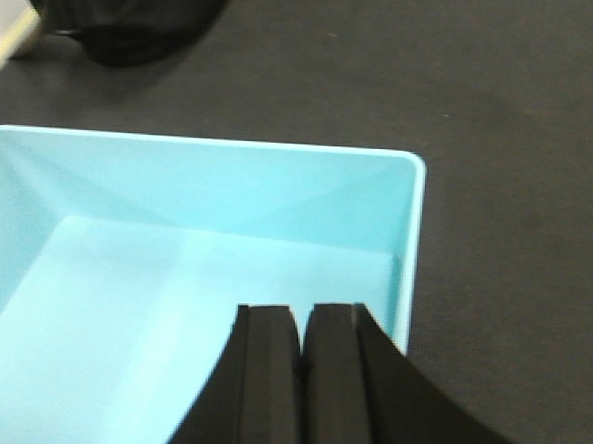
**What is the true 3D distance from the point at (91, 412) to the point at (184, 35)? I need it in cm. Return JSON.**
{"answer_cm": 42.3}

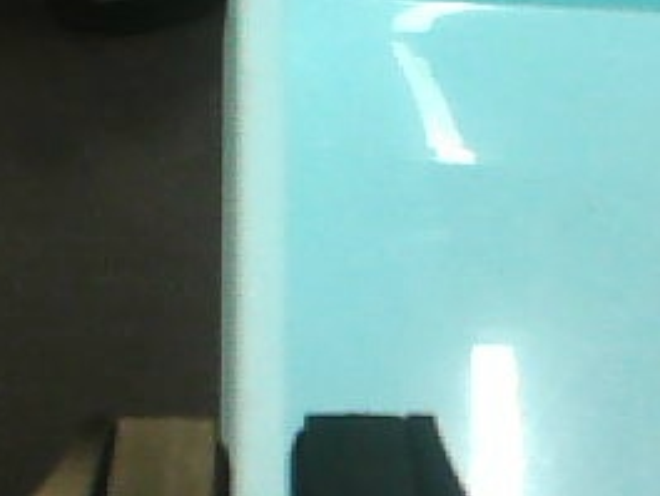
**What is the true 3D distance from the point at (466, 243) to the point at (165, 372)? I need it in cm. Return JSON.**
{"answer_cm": 30.4}

